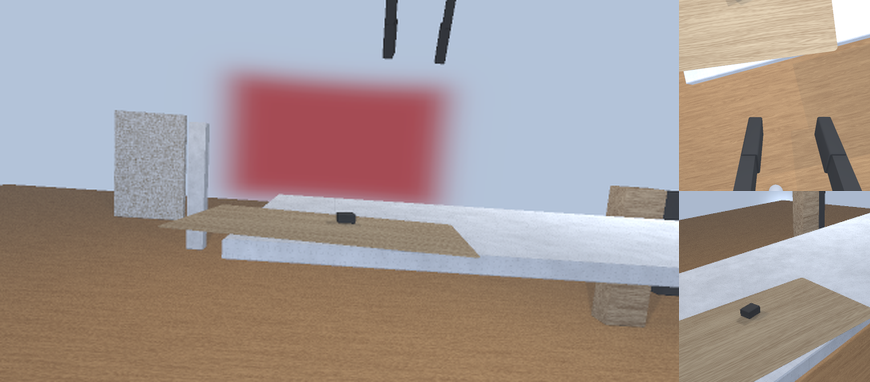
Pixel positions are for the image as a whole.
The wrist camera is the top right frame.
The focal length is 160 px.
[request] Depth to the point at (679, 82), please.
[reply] 43.0 in.
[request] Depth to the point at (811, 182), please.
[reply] 39.0 in.
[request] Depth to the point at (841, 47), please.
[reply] 39.4 in.
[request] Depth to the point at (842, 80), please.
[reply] 39.1 in.
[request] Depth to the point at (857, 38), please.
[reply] 14.5 in.
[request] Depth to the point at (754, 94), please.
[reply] 41.0 in.
